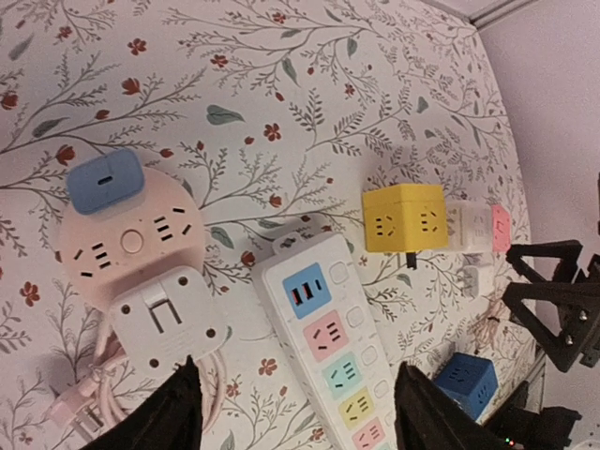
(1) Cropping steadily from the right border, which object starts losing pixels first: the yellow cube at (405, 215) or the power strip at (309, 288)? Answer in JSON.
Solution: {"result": "the yellow cube"}
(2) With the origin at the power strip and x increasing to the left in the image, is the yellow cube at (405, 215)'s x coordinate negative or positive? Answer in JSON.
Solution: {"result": "negative"}
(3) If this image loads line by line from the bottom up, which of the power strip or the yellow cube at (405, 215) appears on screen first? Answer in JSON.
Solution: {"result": "the power strip"}
